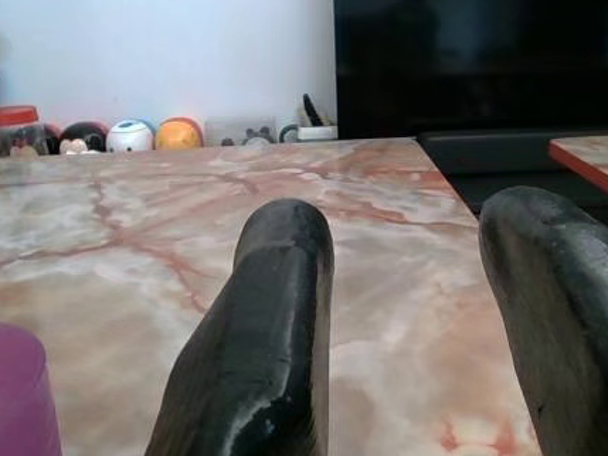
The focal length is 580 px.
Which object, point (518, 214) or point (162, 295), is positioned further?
point (162, 295)

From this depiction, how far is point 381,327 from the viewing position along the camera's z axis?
32.8cm

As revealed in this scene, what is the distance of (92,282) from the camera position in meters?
0.410

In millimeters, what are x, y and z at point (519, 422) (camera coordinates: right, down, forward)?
(97, 88, 245)

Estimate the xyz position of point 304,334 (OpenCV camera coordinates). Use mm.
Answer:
(0, 13, 67)

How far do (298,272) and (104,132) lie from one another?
4.538 feet

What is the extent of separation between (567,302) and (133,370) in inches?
10.87

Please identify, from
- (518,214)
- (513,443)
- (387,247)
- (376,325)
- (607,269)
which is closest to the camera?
(607,269)

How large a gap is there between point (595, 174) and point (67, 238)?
56.8 centimetres

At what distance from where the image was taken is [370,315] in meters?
0.343

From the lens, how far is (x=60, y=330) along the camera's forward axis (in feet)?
1.148

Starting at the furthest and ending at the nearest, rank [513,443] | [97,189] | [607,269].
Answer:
[97,189] → [513,443] → [607,269]

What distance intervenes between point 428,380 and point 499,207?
0.203 m

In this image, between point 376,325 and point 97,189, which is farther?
point 97,189

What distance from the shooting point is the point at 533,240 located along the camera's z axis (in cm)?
7.7

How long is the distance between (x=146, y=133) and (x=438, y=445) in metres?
1.217

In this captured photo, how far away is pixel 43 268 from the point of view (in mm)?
440

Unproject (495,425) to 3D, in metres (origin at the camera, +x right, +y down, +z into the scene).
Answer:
(0.085, 0.089, 0.244)

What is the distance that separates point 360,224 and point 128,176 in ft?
1.070

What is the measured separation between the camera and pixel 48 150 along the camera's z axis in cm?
133.2

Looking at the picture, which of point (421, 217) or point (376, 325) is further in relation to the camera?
point (421, 217)

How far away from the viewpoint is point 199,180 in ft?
2.129

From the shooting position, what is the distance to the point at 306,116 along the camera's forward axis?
4.488 ft
